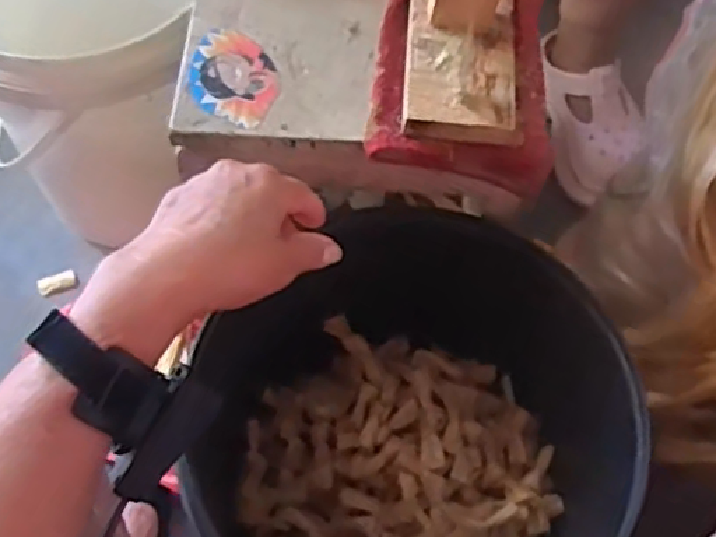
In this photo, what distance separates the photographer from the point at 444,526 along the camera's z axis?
0.666m

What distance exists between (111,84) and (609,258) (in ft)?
1.553

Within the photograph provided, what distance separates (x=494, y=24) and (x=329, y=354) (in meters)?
0.344

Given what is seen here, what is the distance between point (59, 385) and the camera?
36.5 cm

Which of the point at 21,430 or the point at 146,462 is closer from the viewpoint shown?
the point at 21,430

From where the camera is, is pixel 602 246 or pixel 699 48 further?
pixel 602 246

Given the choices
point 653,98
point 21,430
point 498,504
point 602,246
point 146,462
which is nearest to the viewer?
point 21,430

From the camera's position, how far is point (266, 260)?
0.421 metres

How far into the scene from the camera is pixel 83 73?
691 millimetres

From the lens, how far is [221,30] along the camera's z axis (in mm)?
578

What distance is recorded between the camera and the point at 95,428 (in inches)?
14.46

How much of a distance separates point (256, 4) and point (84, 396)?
0.348 meters

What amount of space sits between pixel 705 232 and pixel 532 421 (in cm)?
21.6

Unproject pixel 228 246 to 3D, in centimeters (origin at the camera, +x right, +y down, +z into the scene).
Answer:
(-6.5, -1.1, 40.4)

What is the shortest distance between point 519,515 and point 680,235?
245mm

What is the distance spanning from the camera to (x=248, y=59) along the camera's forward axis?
564 millimetres

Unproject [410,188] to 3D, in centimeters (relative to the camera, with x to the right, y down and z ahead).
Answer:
(3.6, -5.7, 57.9)

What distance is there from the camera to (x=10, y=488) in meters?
0.346

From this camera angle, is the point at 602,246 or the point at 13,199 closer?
the point at 602,246

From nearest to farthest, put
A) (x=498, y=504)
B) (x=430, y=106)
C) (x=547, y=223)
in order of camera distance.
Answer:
(x=430, y=106) → (x=498, y=504) → (x=547, y=223)

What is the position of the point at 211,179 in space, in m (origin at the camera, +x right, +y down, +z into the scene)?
(-0.079, -0.048, 0.434)

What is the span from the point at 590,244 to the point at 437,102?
1.053ft

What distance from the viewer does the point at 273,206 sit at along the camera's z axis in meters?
0.431
